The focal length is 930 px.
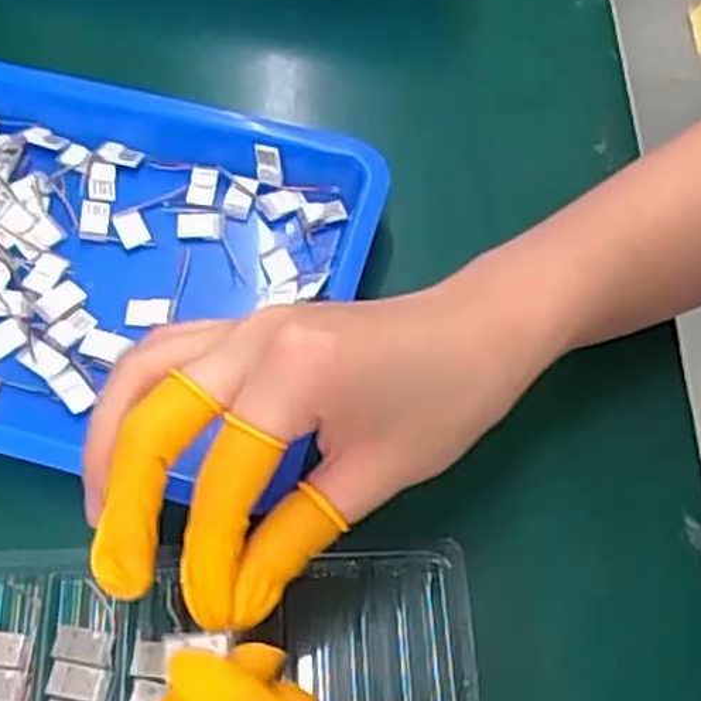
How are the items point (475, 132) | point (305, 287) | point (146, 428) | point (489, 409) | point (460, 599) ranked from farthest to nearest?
point (475, 132), point (305, 287), point (460, 599), point (489, 409), point (146, 428)

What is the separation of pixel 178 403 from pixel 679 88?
1406mm

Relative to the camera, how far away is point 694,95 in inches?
58.47

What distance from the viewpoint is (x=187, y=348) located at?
10.70 inches

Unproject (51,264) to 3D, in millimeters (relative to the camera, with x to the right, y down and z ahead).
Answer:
(-125, -35, 388)

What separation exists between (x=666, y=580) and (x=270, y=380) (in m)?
0.186

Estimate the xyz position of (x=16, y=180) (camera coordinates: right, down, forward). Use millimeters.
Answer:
(-147, -74, 409)

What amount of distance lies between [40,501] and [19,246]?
0.114m

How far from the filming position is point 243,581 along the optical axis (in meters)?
0.261

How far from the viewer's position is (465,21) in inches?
18.66

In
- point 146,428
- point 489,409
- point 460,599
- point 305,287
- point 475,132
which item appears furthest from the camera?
point 475,132

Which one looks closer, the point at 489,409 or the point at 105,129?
the point at 489,409

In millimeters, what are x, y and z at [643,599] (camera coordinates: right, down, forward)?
(108, 92, 343)

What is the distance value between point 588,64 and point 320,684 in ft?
1.022

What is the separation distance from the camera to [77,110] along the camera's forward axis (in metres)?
0.418

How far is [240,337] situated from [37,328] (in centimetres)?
14.4

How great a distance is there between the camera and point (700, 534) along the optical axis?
0.348m

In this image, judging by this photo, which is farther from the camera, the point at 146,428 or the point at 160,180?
the point at 160,180

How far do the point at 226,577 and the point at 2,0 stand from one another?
0.399 meters

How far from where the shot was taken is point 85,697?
0.305m

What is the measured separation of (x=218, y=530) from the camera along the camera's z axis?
25.4cm

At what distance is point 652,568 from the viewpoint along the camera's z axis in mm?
349

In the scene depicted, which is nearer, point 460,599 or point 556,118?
point 460,599
